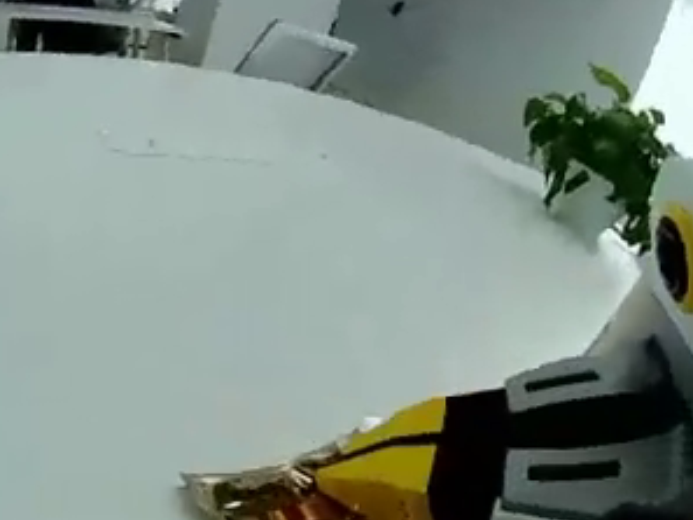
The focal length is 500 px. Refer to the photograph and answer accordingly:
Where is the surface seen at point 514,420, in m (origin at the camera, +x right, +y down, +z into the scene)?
(0.057, 0.050, 0.150)

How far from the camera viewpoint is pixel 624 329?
6.49 inches

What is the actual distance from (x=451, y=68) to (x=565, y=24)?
0.824 m

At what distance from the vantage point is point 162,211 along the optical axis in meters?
0.307

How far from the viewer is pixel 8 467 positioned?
0.117m

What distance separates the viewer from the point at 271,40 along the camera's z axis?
42.00 inches

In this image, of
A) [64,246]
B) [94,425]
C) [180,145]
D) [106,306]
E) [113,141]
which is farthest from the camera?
[180,145]

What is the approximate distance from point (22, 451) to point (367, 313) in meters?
0.201

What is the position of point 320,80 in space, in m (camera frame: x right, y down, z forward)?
(-0.057, -0.549, 1.433)

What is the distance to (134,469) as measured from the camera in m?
0.138

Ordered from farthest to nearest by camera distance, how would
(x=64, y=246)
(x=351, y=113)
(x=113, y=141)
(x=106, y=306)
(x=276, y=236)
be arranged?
(x=351, y=113) > (x=113, y=141) > (x=276, y=236) > (x=64, y=246) > (x=106, y=306)

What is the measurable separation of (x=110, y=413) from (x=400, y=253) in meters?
0.279

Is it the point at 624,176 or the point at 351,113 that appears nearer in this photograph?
the point at 624,176

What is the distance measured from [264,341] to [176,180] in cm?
19.3

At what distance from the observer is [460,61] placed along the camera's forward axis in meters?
2.893

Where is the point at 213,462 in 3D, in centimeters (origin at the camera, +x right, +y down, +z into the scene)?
(-4.5, 6.9, 15.4)

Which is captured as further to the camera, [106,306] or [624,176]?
[624,176]

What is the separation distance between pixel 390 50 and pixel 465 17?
2.054 feet

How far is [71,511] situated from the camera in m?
0.115

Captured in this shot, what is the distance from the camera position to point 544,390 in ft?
0.510

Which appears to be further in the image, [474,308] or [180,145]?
[180,145]

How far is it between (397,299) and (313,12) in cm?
291.7

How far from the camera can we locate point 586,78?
7.622 ft
